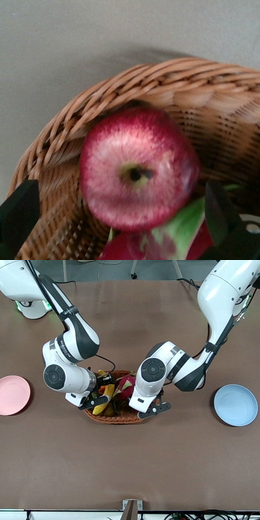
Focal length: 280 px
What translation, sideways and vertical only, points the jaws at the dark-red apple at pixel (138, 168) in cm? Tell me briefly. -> Roughly 0.9 centimeters right and 2.1 centimeters up.
